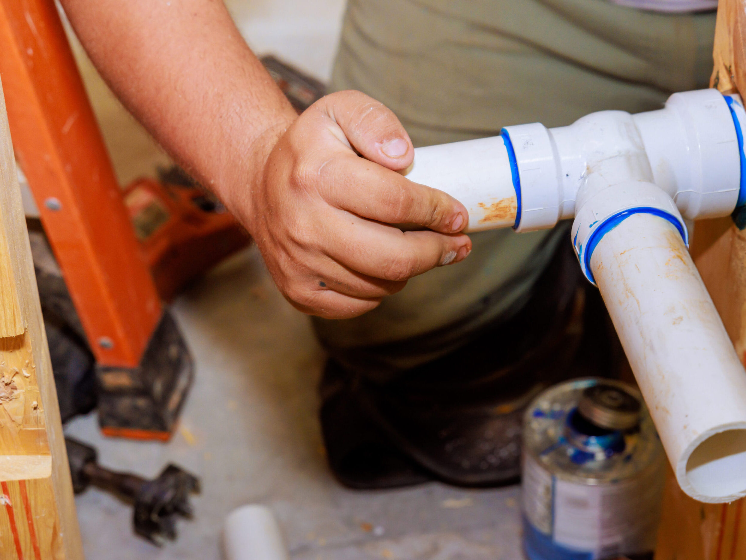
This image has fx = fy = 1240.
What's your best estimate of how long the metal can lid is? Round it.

approx. 4 cm

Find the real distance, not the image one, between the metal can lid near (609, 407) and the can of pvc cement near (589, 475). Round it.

approx. 4 cm

